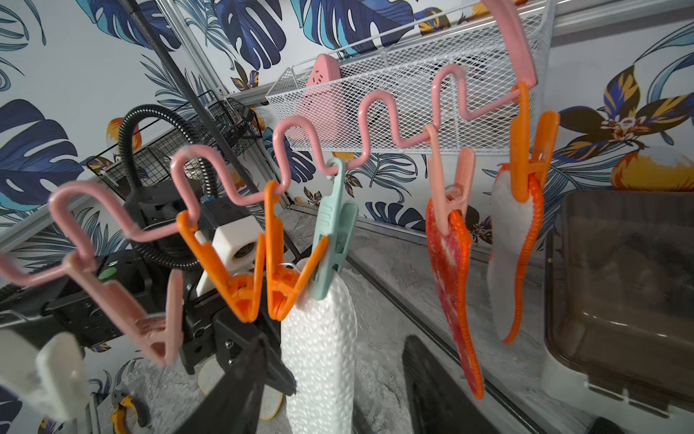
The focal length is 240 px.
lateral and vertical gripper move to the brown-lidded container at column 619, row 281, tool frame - right 25.7cm / down 6.4cm
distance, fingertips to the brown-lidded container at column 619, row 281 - 28.8cm
